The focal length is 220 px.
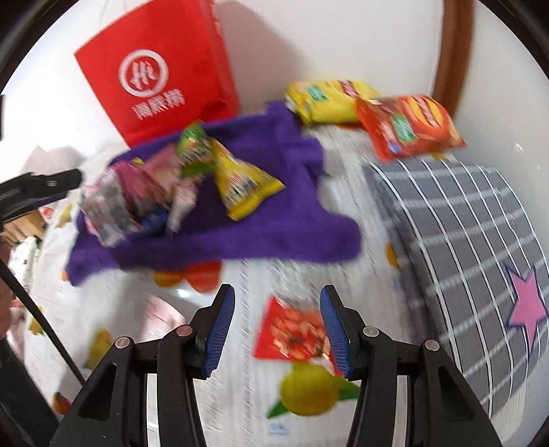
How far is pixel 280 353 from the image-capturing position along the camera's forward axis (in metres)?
0.143

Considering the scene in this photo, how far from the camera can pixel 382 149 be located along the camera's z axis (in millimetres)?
248

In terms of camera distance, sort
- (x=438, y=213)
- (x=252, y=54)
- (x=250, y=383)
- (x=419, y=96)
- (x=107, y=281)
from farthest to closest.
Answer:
1. (x=252, y=54)
2. (x=419, y=96)
3. (x=107, y=281)
4. (x=438, y=213)
5. (x=250, y=383)

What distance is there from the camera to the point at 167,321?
161 millimetres

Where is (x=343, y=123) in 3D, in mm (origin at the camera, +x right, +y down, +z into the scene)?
(116, -171, 321)

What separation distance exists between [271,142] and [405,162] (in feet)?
0.594

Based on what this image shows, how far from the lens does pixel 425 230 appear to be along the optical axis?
0.164 metres

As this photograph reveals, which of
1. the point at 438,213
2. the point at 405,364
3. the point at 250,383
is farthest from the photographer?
the point at 438,213

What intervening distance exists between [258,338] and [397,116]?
1.050 feet

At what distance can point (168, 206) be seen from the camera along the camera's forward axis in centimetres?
22.0

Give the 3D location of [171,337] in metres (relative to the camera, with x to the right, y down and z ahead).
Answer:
(-0.040, 0.043, 0.067)

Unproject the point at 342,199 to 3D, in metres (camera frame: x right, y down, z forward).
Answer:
(0.077, -0.027, 0.233)

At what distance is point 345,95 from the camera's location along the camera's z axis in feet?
0.978

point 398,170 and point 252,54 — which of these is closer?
point 398,170

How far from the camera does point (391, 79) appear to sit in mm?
346

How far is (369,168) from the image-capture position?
0.732ft

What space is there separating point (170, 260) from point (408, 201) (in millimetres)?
246

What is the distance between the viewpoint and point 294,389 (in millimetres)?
134

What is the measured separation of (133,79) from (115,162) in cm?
15.5

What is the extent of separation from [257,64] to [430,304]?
457mm

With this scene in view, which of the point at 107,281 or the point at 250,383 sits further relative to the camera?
the point at 107,281

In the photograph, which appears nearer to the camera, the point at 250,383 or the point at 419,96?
the point at 250,383

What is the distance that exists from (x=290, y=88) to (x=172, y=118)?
0.696 ft
